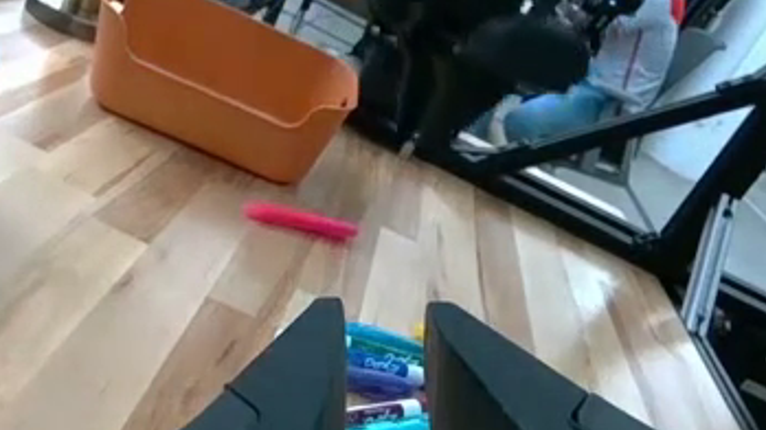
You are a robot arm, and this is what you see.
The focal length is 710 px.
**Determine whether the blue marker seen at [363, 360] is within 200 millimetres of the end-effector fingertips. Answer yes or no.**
No.

